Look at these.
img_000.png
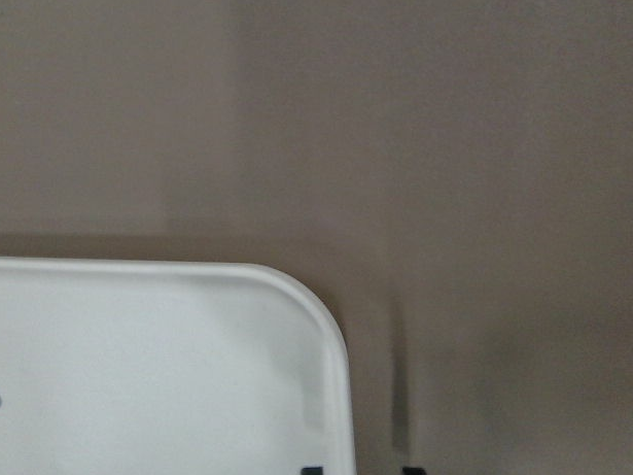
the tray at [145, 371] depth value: 16.2 cm.
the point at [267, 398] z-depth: 15.2 cm.
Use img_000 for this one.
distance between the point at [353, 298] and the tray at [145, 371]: 7.5 cm.
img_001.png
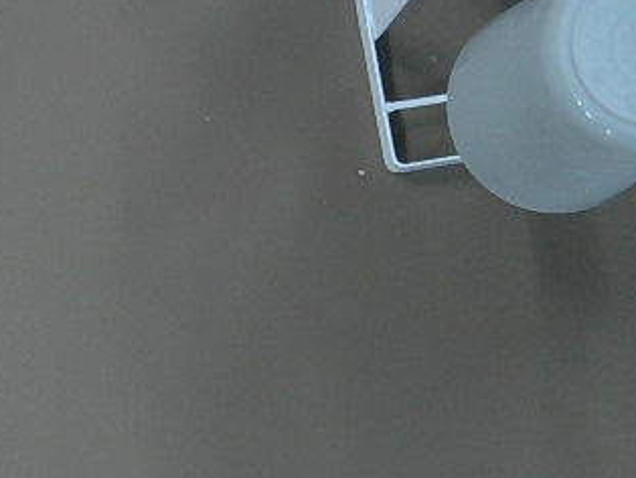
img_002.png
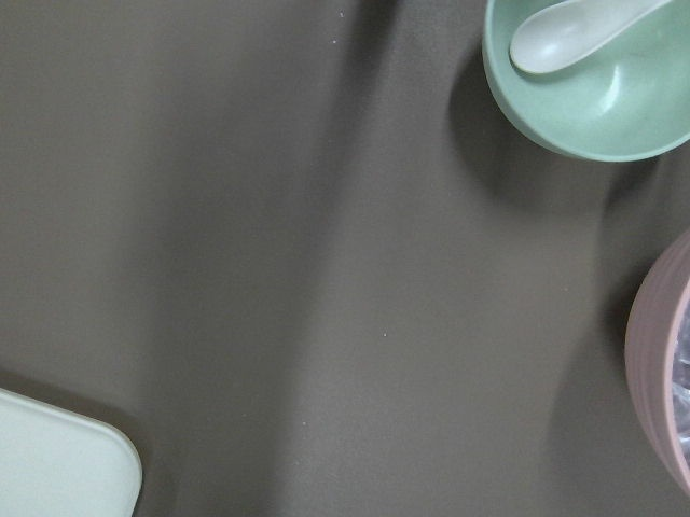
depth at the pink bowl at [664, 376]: 21.5 cm.
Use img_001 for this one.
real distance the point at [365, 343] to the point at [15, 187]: 16.4 cm.
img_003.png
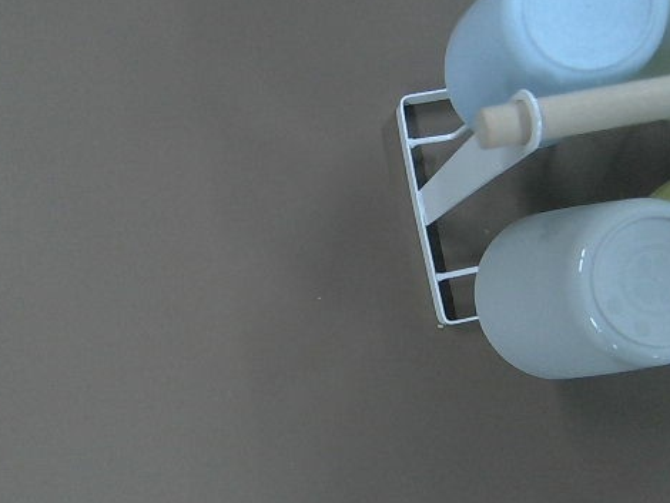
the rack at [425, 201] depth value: 37.4 cm.
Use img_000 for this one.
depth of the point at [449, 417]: 15.2 cm.
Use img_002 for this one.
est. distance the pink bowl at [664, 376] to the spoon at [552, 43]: 19.2 cm.
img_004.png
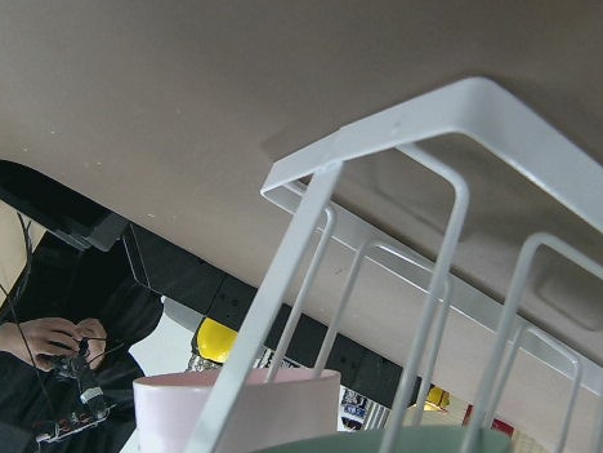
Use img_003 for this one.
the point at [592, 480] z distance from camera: 37.6 cm.
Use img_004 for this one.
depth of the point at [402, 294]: 36.4 cm.
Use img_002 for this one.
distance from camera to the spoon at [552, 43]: 29.0 cm.
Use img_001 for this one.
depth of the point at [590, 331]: 42.4 cm.
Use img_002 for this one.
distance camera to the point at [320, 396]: 30.5 cm.
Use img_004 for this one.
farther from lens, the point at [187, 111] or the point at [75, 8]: The point at [187, 111].
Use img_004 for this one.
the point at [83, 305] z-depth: 155.2 cm.
